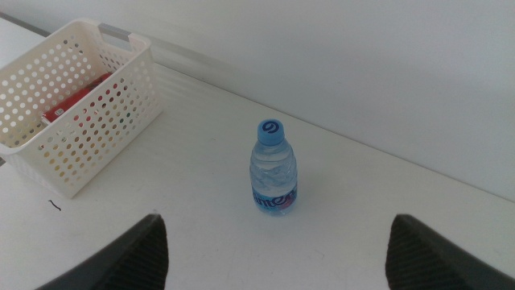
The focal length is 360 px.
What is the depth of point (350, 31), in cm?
49.2
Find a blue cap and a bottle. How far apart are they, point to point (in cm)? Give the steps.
Blue cap: at (270, 130), depth ≈ 43.0 cm
Bottle: at (272, 157), depth ≈ 45.2 cm
Difference in the image plane ≈ 3.3 cm
Depth difference = 45.2 - 43.0 = 2.2 cm
Total distance = √(difference in the image plane² + depth difference²) = √(3.3² + 2.2²) = 4.0 cm
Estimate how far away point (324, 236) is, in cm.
51.2
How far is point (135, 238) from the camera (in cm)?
9.7
